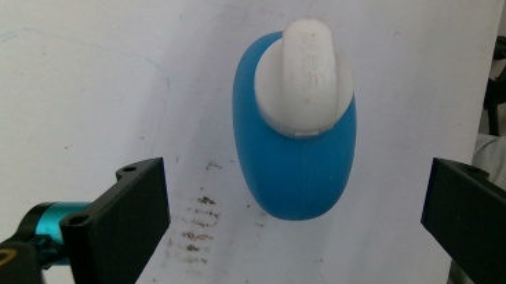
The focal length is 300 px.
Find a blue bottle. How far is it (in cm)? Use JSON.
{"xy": [294, 108], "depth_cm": 9.3}
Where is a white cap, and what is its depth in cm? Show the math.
Location: (304, 83)
Endpoints: (280, 39), (325, 130)
Apparent size = sqrt((325 - 280)^2 + (130 - 39)^2) = 102 px
Actual size: about 3.2 cm
Depth = focal length * actual size / apparent size = 300 * 3.2 / 102 = 9.4 cm
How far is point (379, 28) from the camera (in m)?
0.298
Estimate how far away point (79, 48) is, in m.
0.286
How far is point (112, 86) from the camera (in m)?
0.284
